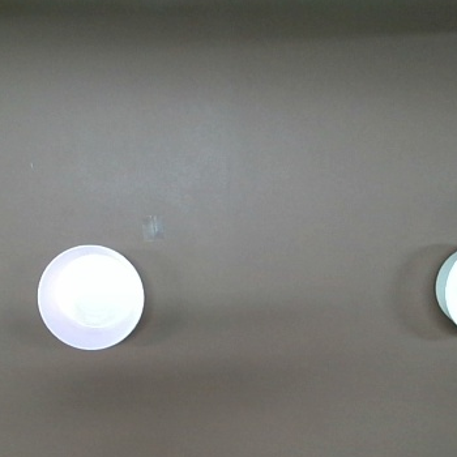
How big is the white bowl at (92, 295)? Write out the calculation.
True span ≈ 12.1 cm
Opposite edges: (38, 297), (142, 297)
Span in the image = 142 - 38 = 104 px
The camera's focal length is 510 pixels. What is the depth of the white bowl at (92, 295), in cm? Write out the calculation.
Depth = focal length × true span / span in the image = 510 × 12.1 / 104 = 59.3 cm
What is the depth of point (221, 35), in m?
0.580
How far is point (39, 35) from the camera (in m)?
0.580
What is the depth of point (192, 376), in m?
0.619
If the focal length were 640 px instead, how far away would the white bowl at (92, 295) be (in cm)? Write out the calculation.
Depth = focal length × true span / span in the image = 640 × 12.1 / 104 = 74.5 cm
